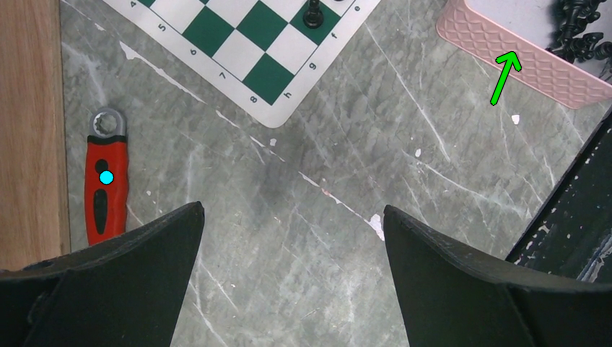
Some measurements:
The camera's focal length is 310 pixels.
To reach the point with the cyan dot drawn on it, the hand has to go left.
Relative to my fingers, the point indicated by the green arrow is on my right.
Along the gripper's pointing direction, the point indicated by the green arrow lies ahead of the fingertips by 18 cm.
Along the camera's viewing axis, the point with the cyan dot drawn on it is 28 cm out.
